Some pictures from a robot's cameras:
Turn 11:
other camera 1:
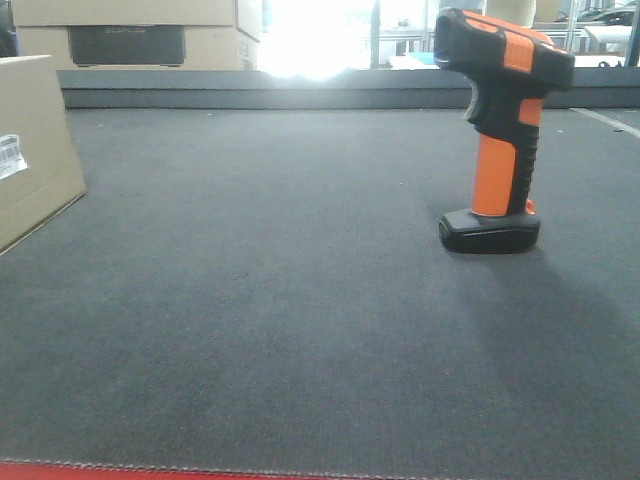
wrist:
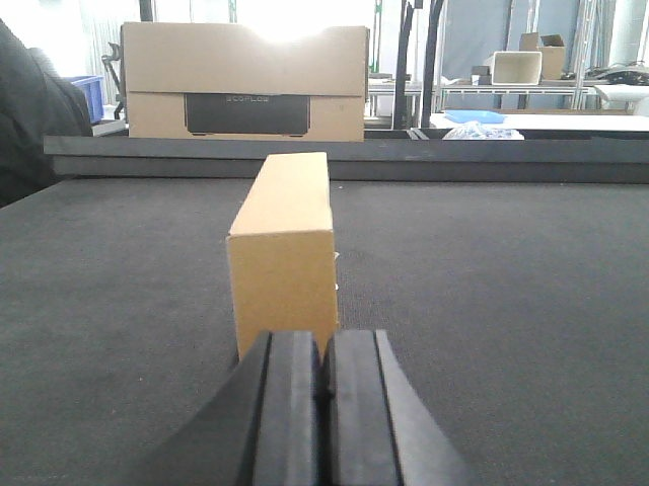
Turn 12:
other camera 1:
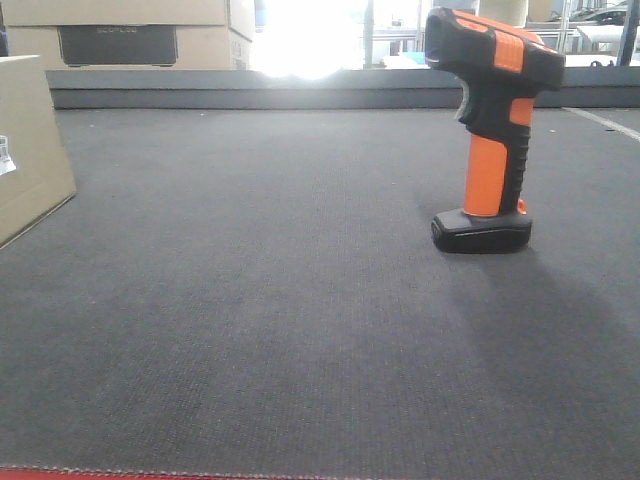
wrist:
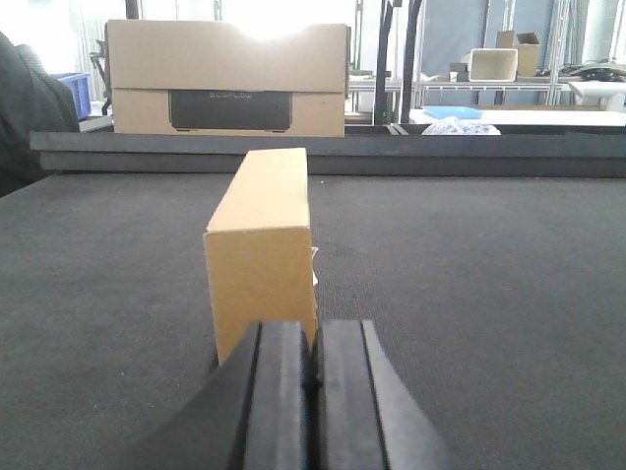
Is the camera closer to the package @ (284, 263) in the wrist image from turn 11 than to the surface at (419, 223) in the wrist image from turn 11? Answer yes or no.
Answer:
yes
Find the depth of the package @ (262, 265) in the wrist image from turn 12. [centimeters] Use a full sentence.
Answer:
Looking through the camera, the package @ (262, 265) in the wrist image from turn 12 is about 28.7 cm away.
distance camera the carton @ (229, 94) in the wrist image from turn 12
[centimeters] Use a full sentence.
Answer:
The distance from the camera to the carton @ (229, 94) in the wrist image from turn 12 is 96.1 cm.
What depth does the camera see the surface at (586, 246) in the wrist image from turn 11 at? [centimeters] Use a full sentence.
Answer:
The surface at (586, 246) in the wrist image from turn 11 has a depth from the camera of 65.0 cm.
